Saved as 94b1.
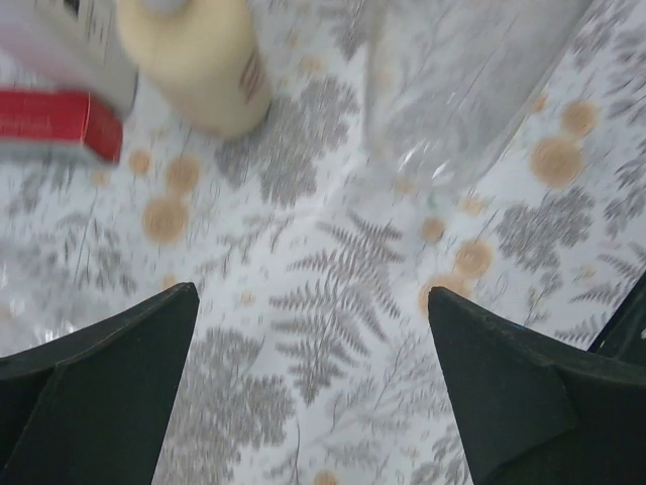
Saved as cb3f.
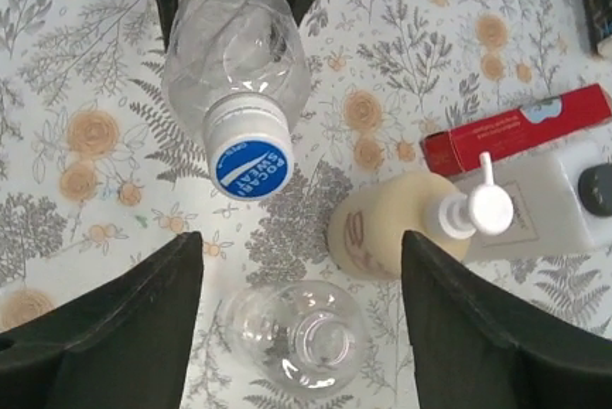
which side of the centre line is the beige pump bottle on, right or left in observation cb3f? right
